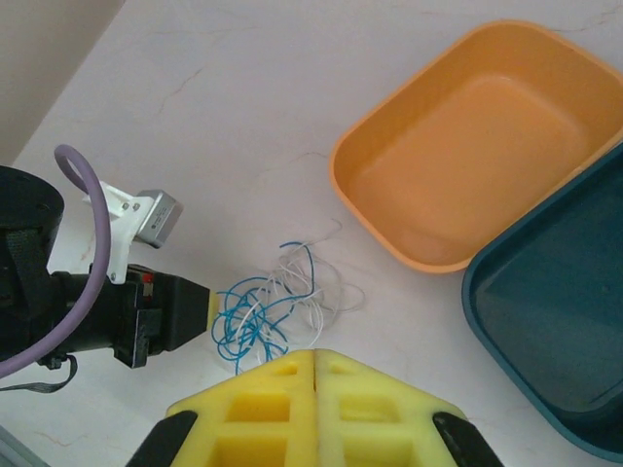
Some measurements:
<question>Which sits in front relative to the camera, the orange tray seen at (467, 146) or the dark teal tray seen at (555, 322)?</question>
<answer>The dark teal tray.</answer>
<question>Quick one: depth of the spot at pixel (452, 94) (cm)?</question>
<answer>40.3cm.</answer>
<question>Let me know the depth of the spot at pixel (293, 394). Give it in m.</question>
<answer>0.070m.</answer>
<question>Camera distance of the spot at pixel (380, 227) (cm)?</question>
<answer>38.0cm.</answer>
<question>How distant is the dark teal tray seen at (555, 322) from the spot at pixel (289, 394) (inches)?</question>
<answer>12.9in.</answer>
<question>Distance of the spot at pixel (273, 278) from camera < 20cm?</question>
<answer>No.</answer>
